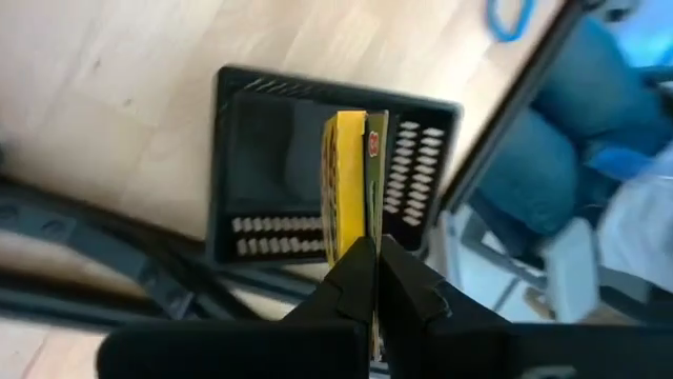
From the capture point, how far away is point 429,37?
0.257 m

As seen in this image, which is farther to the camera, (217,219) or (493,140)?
(493,140)

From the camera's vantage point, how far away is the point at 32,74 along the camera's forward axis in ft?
0.563

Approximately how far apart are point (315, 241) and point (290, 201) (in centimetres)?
3.7

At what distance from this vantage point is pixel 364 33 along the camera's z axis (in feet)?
0.772

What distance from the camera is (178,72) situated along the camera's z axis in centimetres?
19.8

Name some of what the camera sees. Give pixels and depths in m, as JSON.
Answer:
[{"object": "crayon box", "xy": [355, 179], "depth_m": 0.102}]

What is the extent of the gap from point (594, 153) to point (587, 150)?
0.016 metres

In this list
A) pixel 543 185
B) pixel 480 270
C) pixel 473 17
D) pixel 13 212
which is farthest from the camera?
pixel 480 270

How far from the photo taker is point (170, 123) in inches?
8.10

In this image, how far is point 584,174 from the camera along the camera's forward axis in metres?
0.715

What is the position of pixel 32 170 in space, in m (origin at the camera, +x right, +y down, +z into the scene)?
(-0.169, -0.013, 0.185)

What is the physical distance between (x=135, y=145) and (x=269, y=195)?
9.0cm

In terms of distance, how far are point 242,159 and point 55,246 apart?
121 mm

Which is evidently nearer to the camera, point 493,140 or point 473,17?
point 473,17

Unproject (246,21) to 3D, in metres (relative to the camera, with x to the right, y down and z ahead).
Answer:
(-0.056, -0.103, 0.203)

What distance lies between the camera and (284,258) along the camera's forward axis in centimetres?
22.6

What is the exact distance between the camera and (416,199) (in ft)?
0.823
